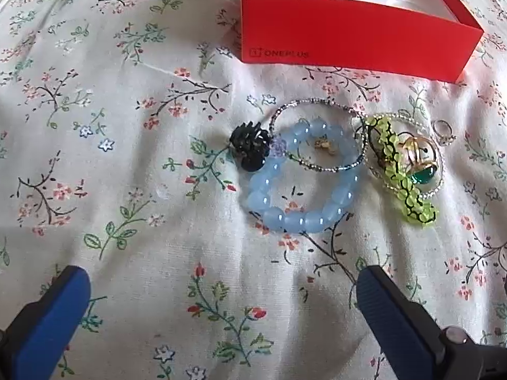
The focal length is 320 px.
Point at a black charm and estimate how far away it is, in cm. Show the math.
Location: (250, 139)
Edge pixels: (242, 123), (263, 165)
Span in pixels = √((263 - 242)² + (165 - 123)²) = 47 px
Physical span ≈ 2.6 cm
Depth = focal length × physical span / span in pixels = 320 × 2.6 / 47 = 17.7 cm
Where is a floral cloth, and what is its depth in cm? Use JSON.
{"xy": [84, 98], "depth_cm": 20.3}
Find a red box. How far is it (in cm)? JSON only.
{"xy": [310, 7], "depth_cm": 16.7}
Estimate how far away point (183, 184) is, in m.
0.172
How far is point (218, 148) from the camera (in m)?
0.181
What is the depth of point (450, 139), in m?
0.179
